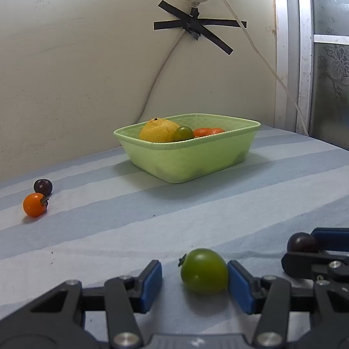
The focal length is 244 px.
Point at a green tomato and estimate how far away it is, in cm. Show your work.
Position in the image: (204, 270)
Endpoints: (180, 275), (227, 267)
Apparent span = sqrt((227 - 180)^2 + (275 - 267)^2) = 48 px
Actual span: about 2.8 cm
Depth = focal length * actual span / apparent span = 244 * 2.8 / 48 = 14.2 cm
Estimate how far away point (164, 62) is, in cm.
43.5
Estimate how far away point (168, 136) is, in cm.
31.3
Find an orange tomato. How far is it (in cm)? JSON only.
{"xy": [34, 204], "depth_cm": 22.8}
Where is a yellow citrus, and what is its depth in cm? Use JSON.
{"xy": [159, 129], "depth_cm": 31.2}
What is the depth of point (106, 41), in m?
0.362
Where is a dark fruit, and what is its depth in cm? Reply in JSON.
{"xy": [42, 185], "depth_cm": 26.9}
